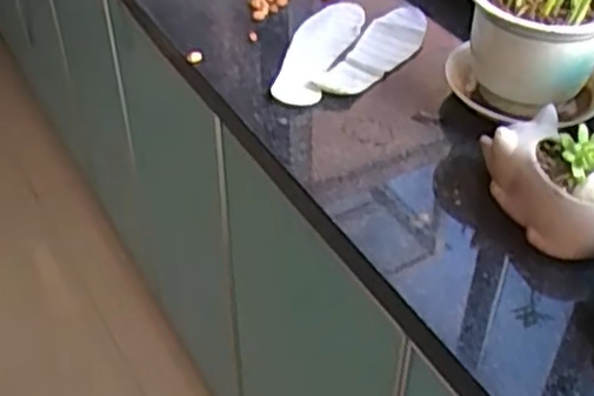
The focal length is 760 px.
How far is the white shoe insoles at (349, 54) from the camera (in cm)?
87.5
